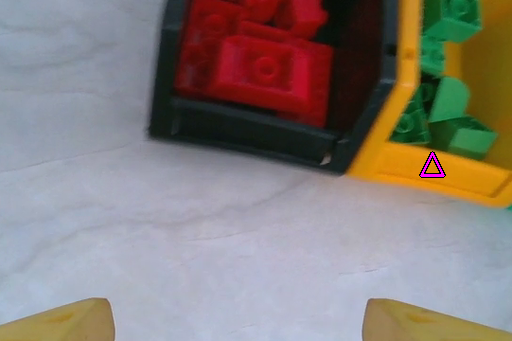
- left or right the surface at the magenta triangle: right
